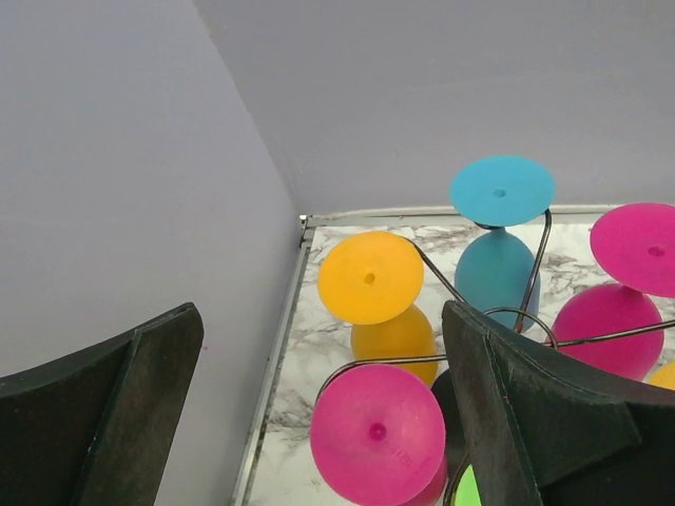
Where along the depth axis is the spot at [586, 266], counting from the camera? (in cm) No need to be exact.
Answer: 62 centimetres
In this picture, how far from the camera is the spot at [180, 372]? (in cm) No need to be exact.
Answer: 13 centimetres
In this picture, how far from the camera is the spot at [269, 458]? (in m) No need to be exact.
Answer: 0.57 metres
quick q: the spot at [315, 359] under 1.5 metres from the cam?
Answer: yes
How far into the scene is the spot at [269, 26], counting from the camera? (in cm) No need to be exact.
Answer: 53 centimetres
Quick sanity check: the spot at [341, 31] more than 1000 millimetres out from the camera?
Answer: no
